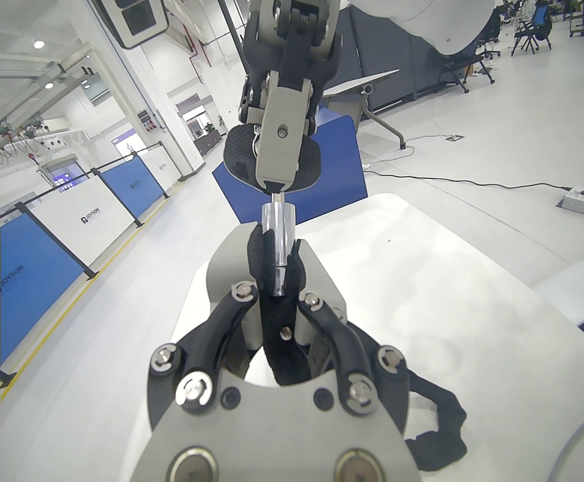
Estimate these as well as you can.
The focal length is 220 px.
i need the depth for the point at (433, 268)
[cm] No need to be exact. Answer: 35
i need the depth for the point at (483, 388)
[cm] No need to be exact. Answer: 21
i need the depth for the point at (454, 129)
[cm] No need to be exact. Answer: 219
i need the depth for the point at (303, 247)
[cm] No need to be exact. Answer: 12
